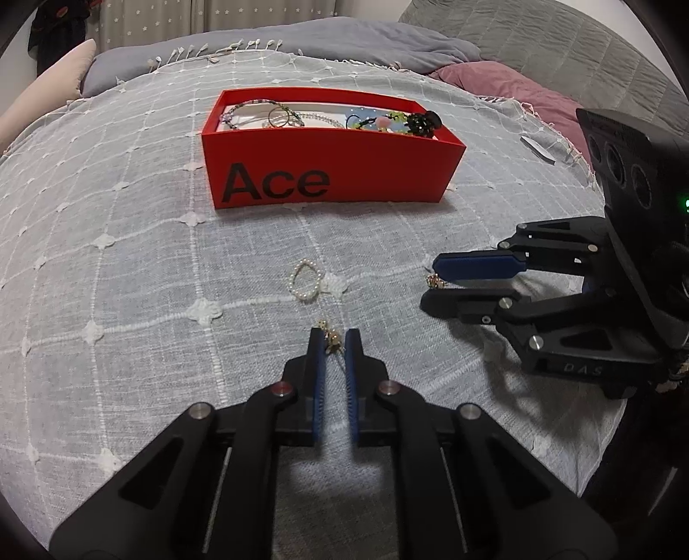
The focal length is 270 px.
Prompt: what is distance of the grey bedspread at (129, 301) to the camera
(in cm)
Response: 11.3 cm

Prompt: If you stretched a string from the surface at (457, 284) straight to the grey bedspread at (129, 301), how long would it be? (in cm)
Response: 19.6 cm

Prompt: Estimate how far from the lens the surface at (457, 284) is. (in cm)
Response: 15.6 cm

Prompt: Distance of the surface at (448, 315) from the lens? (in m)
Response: 0.133 m

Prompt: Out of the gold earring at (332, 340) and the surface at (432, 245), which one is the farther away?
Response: The surface at (432, 245)

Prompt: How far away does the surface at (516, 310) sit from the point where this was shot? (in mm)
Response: 98 mm

